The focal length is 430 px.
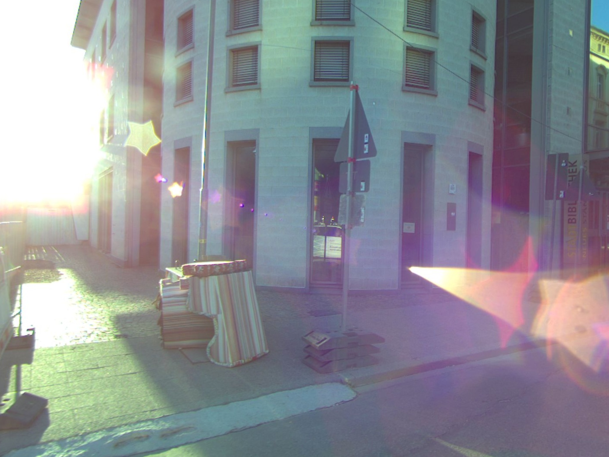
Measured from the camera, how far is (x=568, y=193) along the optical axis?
10.3 m

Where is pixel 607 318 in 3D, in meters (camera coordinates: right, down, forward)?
(5.13, 1.47, 7.43)

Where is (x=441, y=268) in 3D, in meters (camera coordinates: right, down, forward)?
(3.01, 0.85, 9.56)

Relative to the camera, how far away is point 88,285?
29.4ft

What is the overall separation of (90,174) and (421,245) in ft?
56.7

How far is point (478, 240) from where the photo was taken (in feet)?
34.7

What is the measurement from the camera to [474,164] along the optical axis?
34.6ft

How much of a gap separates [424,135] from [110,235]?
38.1ft

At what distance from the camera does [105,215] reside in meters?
17.2

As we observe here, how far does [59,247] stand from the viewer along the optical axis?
64.1 ft

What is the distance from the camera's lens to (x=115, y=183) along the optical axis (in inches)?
578

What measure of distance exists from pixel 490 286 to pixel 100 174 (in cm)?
1529

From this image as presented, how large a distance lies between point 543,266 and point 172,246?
9.45 metres

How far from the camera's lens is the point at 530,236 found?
11.4m

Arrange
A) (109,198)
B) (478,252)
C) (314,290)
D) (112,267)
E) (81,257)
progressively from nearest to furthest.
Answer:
(314,290), (478,252), (112,267), (81,257), (109,198)

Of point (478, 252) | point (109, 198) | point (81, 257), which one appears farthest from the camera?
point (109, 198)

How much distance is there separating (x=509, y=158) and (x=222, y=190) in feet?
26.5

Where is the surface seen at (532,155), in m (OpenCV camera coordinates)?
(5.99, -1.86, 11.36)

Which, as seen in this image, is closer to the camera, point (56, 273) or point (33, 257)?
point (56, 273)

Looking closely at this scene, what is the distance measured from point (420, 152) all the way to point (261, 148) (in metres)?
3.54

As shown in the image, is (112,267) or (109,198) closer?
(112,267)

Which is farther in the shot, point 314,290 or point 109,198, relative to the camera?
point 109,198

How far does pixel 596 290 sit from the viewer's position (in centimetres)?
1003
